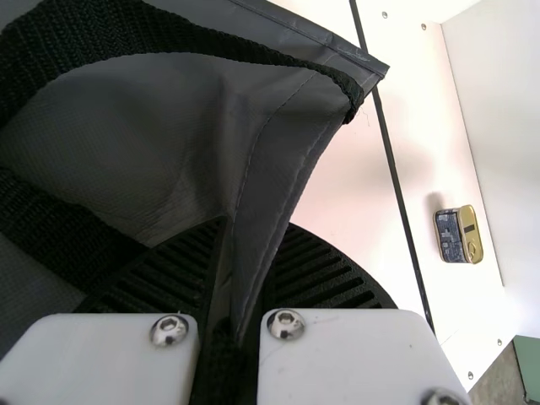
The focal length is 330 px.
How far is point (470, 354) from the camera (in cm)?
58.3
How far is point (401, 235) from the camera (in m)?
0.517
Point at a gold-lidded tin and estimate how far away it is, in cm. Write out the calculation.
Position in the image: (456, 225)
Opposite edges: (453, 208), (463, 262)
Span in the image = √((463 - 453)² + (262 - 208)²) = 55 px
True span ≈ 9.2 cm
Distance = focal length · true span / span in the image = 330 · 9.2 / 55 = 55.2 cm
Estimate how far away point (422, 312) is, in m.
0.520
